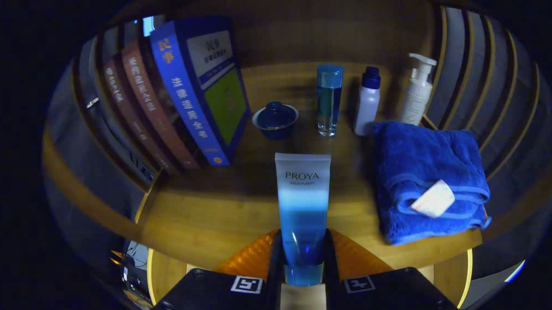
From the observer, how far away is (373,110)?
21.4cm

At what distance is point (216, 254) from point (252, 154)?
6.14 inches

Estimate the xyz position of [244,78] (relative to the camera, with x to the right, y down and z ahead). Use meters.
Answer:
(-0.065, -0.169, 0.320)

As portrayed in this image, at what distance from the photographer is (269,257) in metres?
0.094

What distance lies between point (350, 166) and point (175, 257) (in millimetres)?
246

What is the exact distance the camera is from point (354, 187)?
0.594ft

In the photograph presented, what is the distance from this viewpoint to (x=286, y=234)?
0.374ft

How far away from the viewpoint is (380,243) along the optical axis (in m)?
0.129

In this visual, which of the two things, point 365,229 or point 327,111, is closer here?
point 365,229

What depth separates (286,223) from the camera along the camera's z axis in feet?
0.376

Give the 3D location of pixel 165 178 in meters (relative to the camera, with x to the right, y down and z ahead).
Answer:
(-0.177, 0.040, 0.243)

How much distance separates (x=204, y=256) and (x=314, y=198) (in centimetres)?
14.1

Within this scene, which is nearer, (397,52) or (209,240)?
(209,240)

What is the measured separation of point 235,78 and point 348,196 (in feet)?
0.896

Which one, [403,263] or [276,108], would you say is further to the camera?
[276,108]

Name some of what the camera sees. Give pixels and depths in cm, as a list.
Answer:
- tube [303,204]: 11.2 cm
- countertop [208,215]: 18.8 cm

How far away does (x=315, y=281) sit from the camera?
102 mm

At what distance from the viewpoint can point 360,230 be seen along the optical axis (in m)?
0.144
